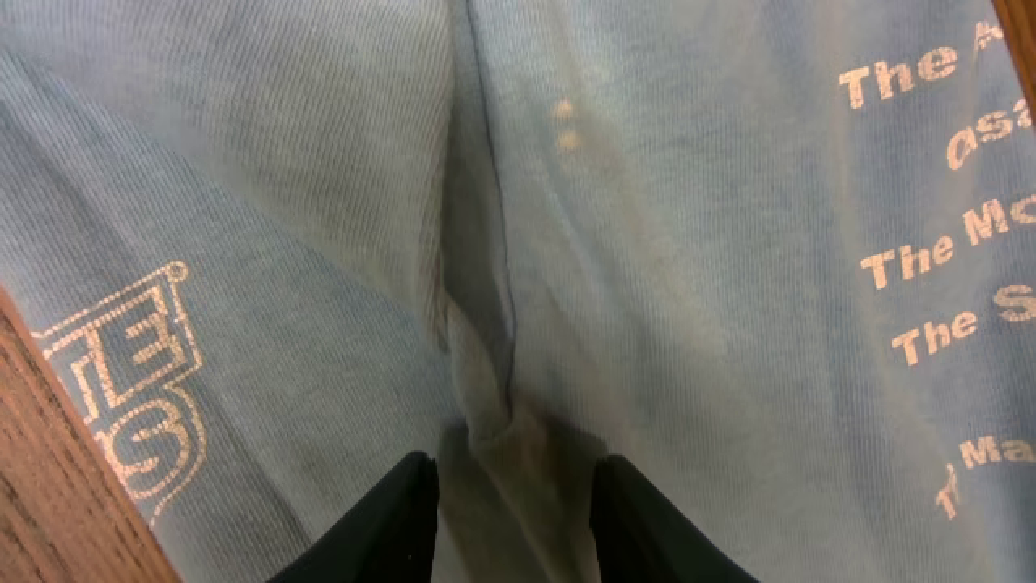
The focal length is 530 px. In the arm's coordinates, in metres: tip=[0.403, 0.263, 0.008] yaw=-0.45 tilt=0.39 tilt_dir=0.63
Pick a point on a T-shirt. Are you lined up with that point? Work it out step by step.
T-shirt: at (515, 237)
Going straight down, the gripper lands at: (502, 459)
Offset right in the image ≈ 0.003 m
Offset up in the image ≈ 0.044 m
Image right, in the arm's axes = (cos(yaw), sin(yaw)) = (cos(-0.45), sin(-0.45)) = (0.900, -0.435)
Image up, in the arm's axes = (-sin(yaw), cos(yaw)) = (0.435, 0.900)
Move = offset right * image right + offset up * image up = 0.003 * (0.900, -0.435) + 0.044 * (0.435, 0.900) = (0.022, 0.038) m
Goal = tip + move = (0.403, 0.263) + (0.022, 0.038) = (0.425, 0.301) m
Distance to move = sqrt(0.022^2 + 0.038^2) = 0.044 m
Lined up (within 0.02 m)? 0.044 >= 0.02, so no
